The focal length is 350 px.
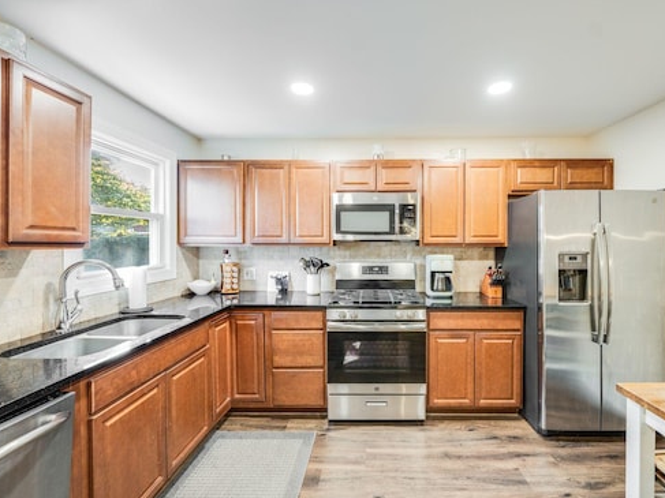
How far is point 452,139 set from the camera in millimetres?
3435

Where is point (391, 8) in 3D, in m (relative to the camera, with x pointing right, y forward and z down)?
(0.27, 1.52, -1.07)

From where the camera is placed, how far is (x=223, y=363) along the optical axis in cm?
289

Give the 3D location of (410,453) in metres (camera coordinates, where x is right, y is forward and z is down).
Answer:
(0.55, 2.40, 1.42)

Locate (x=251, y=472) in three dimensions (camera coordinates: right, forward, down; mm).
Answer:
(-483, 2289, 1401)

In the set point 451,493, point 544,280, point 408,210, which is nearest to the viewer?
point 451,493

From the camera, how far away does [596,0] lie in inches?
53.5

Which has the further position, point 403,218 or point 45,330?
point 403,218

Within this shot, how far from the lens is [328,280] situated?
3.61m

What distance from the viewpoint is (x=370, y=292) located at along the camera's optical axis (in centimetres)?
334

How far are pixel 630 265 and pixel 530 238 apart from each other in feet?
2.26

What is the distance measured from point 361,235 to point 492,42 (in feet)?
6.06

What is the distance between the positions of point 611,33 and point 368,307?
7.50 ft

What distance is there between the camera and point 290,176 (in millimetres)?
3311

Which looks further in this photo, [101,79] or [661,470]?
[101,79]

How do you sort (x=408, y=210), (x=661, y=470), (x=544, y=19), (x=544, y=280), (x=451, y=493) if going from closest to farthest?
(x=661, y=470) → (x=544, y=19) → (x=451, y=493) → (x=544, y=280) → (x=408, y=210)

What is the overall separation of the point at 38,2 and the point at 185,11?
0.61 m

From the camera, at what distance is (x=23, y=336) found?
2.00 metres

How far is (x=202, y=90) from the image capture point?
2.53m

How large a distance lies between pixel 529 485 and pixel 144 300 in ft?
9.21

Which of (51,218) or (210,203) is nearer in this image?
(51,218)

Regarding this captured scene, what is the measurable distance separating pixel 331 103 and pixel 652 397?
2.49 metres

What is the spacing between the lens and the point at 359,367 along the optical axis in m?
2.84
